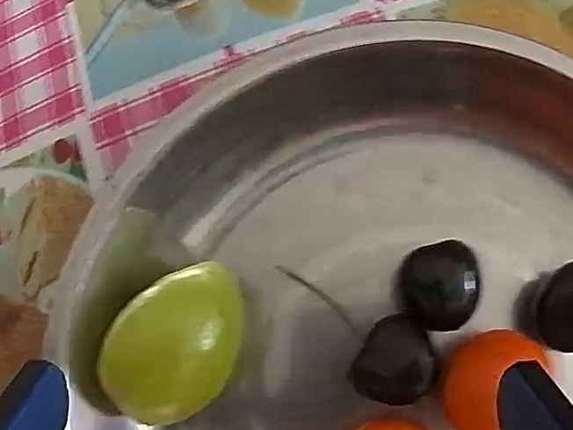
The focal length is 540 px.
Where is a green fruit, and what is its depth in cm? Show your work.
Location: (171, 346)
Edge pixels: (137, 294), (218, 394)
Size in the image = √((218 − 137)² + (394 − 294)²) = 129 px
Physical size ≈ 3.8 cm
Distance from the camera = focal length × physical size ÷ size in the image = 540 × 3.8 ÷ 129 = 15.9 cm
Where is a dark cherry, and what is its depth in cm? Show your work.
Location: (439, 279)
Edge pixels: (431, 243), (448, 330)
Size in the image = √((448 − 431)² + (330 − 243)²) = 89 px
Physical size ≈ 2.7 cm
Distance from the camera = focal length × physical size ÷ size in the image = 540 × 2.7 ÷ 89 = 16.4 cm
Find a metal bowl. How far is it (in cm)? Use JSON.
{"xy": [351, 148], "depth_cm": 18.5}
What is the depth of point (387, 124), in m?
0.182
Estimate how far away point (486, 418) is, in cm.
13.8
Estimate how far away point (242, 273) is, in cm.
18.2
